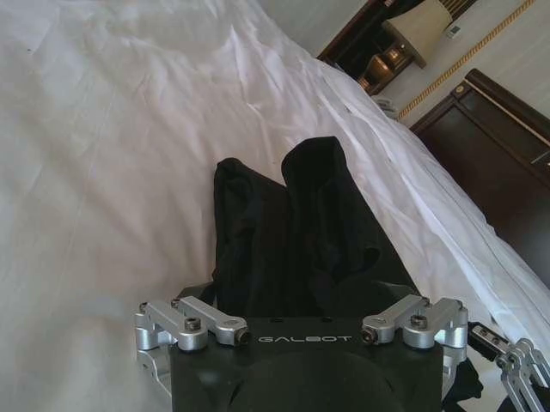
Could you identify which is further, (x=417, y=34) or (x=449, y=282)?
(x=417, y=34)

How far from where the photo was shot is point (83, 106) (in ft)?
0.720

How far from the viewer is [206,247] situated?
229 millimetres

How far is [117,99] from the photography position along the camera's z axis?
24.6 cm

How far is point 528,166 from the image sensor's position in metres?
1.711

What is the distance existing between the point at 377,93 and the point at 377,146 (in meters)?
1.934

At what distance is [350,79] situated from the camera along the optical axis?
149.8 cm

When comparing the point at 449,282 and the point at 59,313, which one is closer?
the point at 59,313

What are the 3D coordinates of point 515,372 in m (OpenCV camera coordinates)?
(0.183, 0.125, 0.259)

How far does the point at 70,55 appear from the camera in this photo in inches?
9.56

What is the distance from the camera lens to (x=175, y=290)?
0.630ft

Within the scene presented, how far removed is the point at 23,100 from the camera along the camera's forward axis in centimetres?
19.1

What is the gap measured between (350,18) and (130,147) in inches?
148.59

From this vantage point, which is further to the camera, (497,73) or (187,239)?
(497,73)

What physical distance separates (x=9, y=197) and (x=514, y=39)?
2.648 metres

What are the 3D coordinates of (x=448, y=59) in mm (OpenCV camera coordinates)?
(1190, -1051, 2340)

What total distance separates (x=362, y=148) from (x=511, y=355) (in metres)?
0.605
